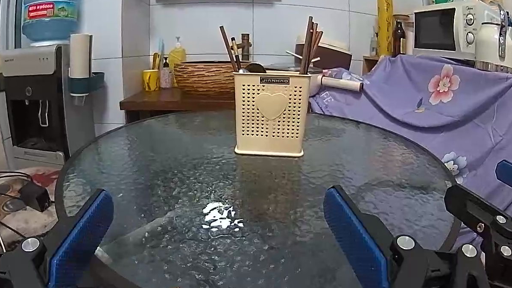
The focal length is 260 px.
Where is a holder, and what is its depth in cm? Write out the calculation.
Location: (271, 117)
Edge pixels: (267, 155), (271, 71)
Size in pixels = √((271 − 267)² + (155 − 71)²) = 84 px
True size ≈ 16.0 cm
Depth = focal length × true size ÷ size in pixels = 260 × 16.0 ÷ 84 = 49.5 cm
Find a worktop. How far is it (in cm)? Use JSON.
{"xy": [176, 180], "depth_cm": 40.0}
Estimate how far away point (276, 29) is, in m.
1.42
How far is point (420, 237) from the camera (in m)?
0.22
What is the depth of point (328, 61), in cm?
120.0
